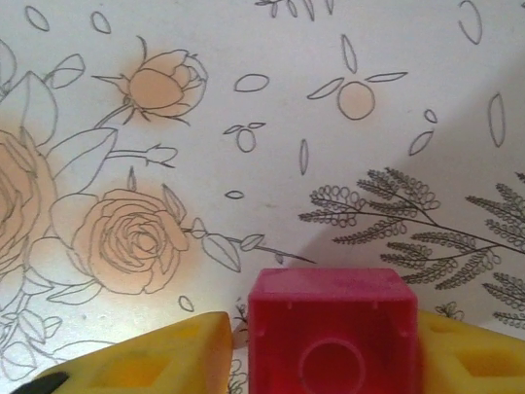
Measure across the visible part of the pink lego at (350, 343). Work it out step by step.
True size ≈ 3.2 cm
Endpoints: (249, 343), (417, 343)
Size in the image = 417 − 249 = 168 px
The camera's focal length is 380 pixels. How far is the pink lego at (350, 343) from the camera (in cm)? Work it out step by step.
Distance = focal length × true size / size in the image = 380 × 3.2 / 168 = 7.2 cm
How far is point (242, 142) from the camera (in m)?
0.093
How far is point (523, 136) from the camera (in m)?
0.093
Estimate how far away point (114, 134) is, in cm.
9.3
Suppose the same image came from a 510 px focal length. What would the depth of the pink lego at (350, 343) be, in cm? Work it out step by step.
Distance = focal length × true size / size in the image = 510 × 3.2 / 168 = 9.7 cm
